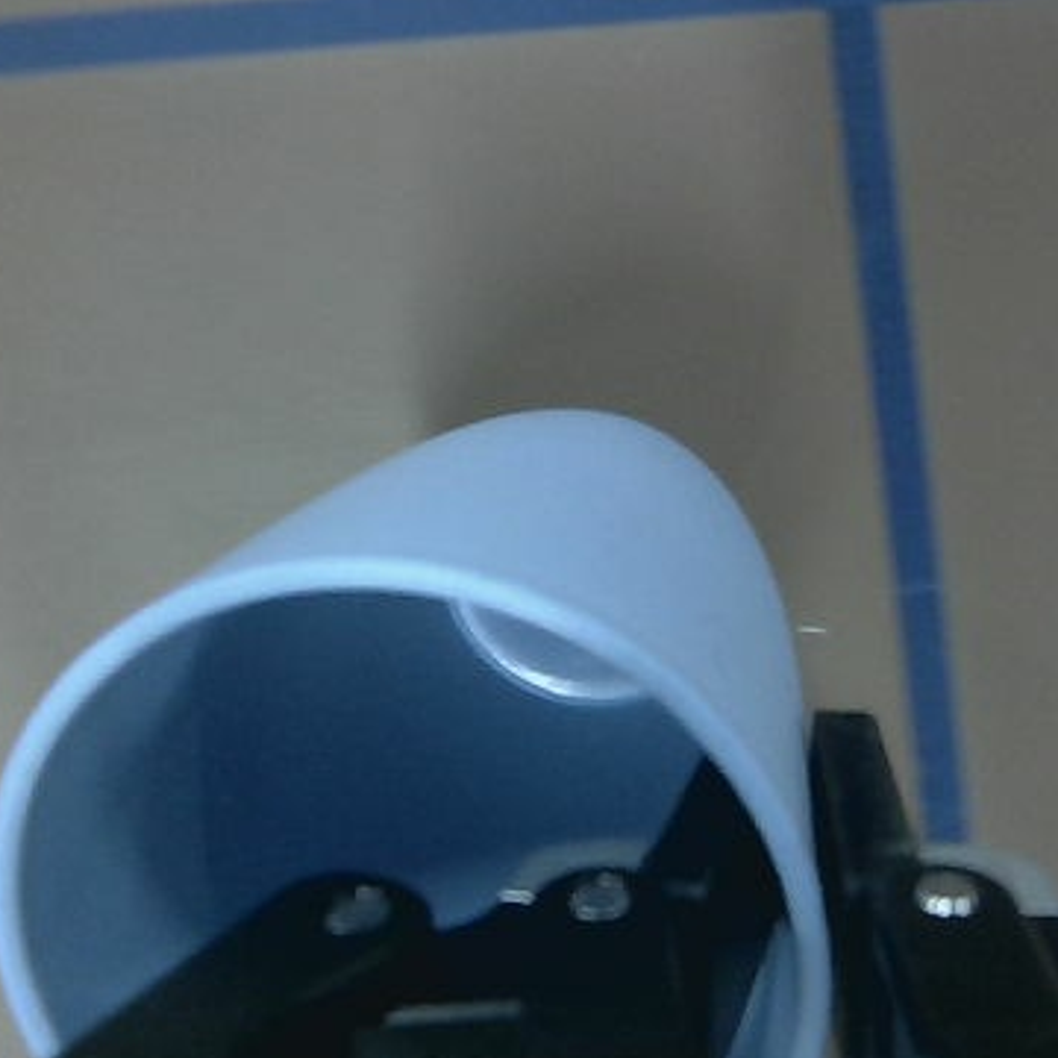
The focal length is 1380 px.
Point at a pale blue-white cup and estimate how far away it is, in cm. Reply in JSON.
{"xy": [456, 686], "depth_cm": 22.7}
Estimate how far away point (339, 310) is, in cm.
25.4
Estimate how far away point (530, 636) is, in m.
0.238
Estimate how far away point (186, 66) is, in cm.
24.6
